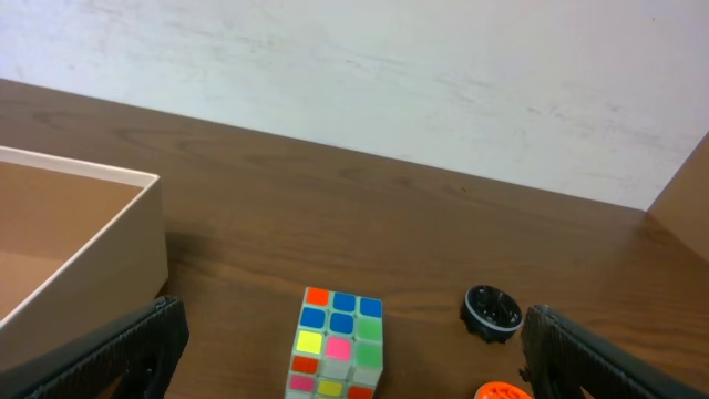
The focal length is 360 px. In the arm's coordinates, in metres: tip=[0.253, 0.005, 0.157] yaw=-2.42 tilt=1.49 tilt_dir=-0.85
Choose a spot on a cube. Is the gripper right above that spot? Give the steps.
Cube: pixel (335, 344)
Going straight down, the gripper lands: below the picture
Gap right in the picture ~ 0.004 m
Gap up in the picture ~ 0.083 m
Picture right, in the arm's axes = (cos(yaw), sin(yaw)) = (cos(-2.42), sin(-2.42)) = (-0.751, -0.661)
Picture up, in the arm's axes = (-sin(yaw), cos(yaw)) = (0.661, -0.751)
Move = gap right * picture right + gap up * picture up = 0.004 * (-0.751, -0.661) + 0.083 * (0.661, -0.751) = (0.052, -0.065) m
Target = tip + move = (0.253, 0.005) + (0.052, -0.065) = (0.305, -0.060) m
Length of the move = sqrt(0.052**2 + (-0.065)**2) = 0.083 m
Lined up (within 0.02 m)? 0.083 >= 0.02, so no
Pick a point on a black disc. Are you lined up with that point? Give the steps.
Black disc: pixel (492, 311)
Going straight down, the gripper lands: below the picture
Gap right in the picture ~ 0.147 m
Gap up in the picture ~ 0.167 m
Picture right, in the arm's axes = (cos(yaw), sin(yaw)) = (cos(-2.42), sin(-2.42)) = (-0.751, -0.661)
Picture up, in the arm's axes = (-sin(yaw), cos(yaw)) = (0.661, -0.751)
Move = gap right * picture right + gap up * picture up = 0.147 * (-0.751, -0.661) + 0.167 * (0.661, -0.751) = (0.000, -0.223) m
Target = tip + move = (0.253, 0.005) + (0.000, -0.223) = (0.253, -0.218) m
Length of the move = sqrt(0.000**2 + (-0.223)**2) = 0.223 m
Lined up (within 0.02 m)? 0.223 >= 0.02, so no
